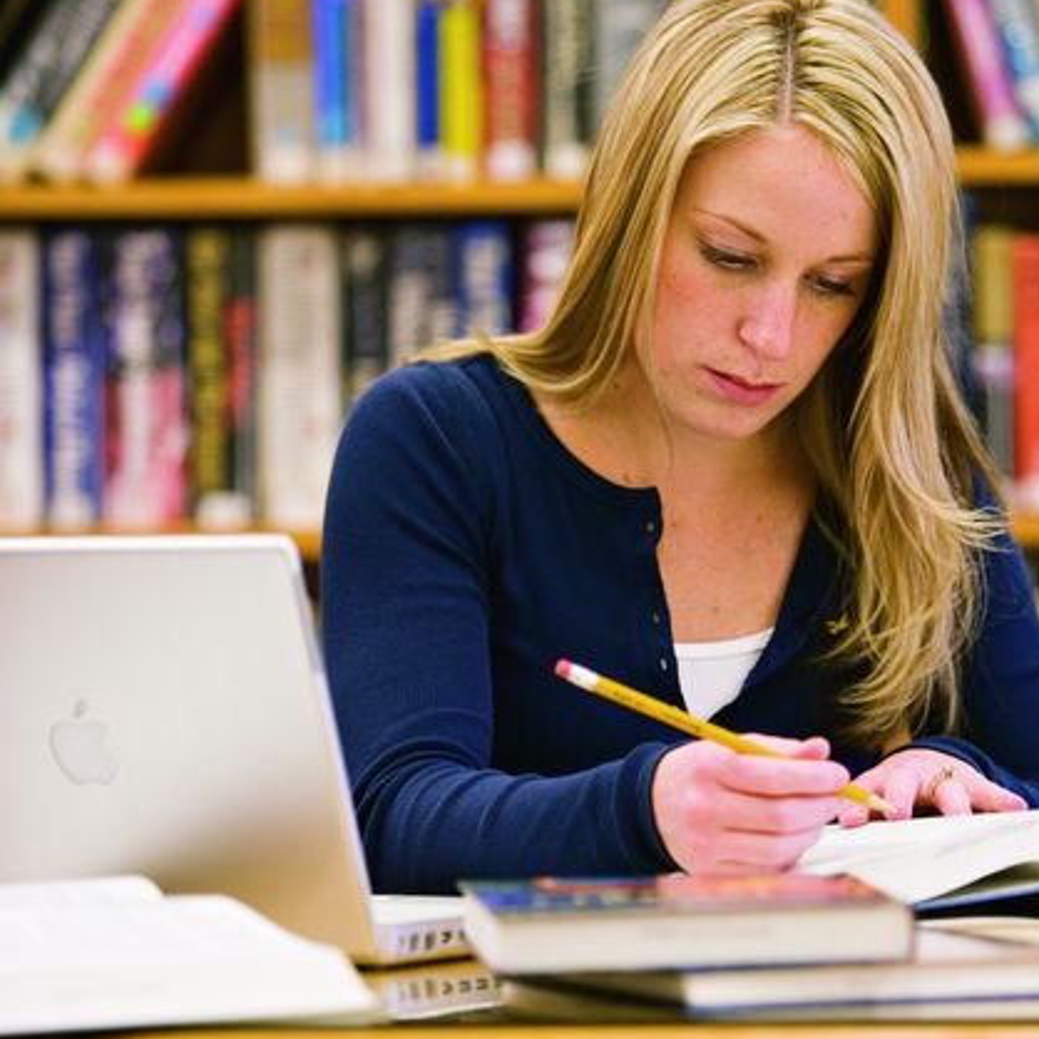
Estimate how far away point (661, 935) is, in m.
2.29
